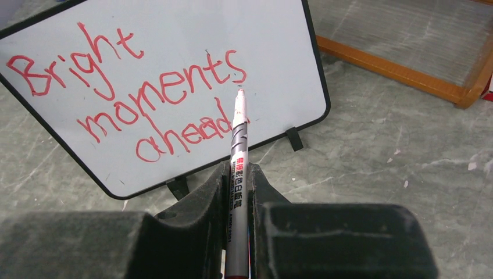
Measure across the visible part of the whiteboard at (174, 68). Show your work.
Real size ≈ 29.6 cm
Endpoints: (41, 122), (309, 15)
Apparent size = √((309 - 41)² + (122 - 15)²) = 289 px
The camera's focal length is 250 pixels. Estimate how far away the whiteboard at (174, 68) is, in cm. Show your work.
Distance = focal length · real size / apparent size = 250 · 29.6 / 289 = 25.6 cm
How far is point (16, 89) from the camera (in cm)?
24.2
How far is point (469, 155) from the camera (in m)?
0.289
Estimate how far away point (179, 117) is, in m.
0.280
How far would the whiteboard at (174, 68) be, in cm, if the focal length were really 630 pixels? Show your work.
Distance = focal length · real size / apparent size = 630 · 29.6 / 289 = 64.5 cm
